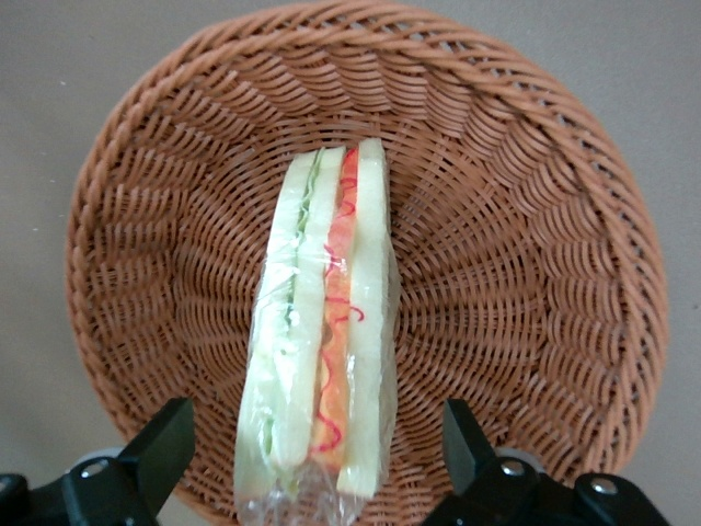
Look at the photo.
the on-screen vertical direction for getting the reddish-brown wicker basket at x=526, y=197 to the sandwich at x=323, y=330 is down
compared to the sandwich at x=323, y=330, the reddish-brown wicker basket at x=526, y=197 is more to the right in this shot.
